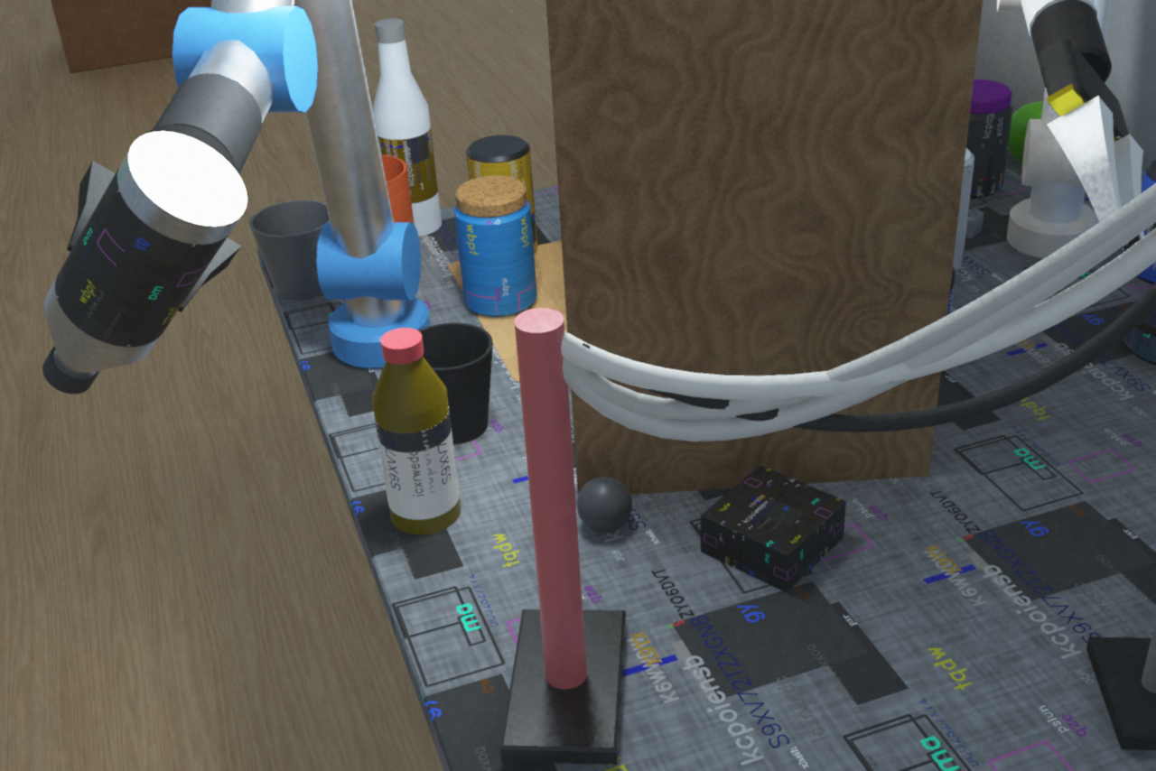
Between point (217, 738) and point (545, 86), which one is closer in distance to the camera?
point (217, 738)

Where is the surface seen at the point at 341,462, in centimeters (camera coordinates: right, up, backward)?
(-19.9, -6.5, -112.6)

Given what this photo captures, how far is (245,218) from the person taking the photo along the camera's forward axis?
3048mm

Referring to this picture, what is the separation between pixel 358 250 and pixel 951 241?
523 mm

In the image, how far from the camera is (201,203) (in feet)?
2.281

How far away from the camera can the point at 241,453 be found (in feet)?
7.409

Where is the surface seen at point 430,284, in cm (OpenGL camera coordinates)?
(-15.3, 10.4, -138.6)

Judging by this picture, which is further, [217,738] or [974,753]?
[217,738]

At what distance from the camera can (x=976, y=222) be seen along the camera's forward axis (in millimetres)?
1407

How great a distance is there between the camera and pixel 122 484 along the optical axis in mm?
2201

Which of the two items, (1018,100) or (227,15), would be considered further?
(1018,100)

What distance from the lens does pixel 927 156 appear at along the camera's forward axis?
920 mm

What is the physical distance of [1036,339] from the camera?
1234 millimetres

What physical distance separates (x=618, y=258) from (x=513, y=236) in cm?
33.4

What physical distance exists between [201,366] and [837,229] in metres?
1.794

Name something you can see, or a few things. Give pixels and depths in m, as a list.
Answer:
- bottle (405,124): 1.413 m

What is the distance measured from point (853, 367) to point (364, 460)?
1.698 ft

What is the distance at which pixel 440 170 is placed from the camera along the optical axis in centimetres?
322.5
